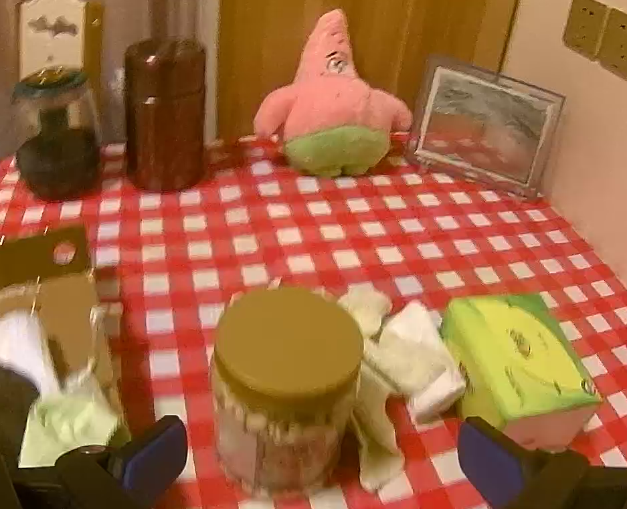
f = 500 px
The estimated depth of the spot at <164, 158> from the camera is 63 centimetres.
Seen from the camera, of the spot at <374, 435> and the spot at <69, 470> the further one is the spot at <374, 435>.
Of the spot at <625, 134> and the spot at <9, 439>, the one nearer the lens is the spot at <9, 439>.
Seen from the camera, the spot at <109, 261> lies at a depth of 54 centimetres.
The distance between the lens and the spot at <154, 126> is 60 centimetres.
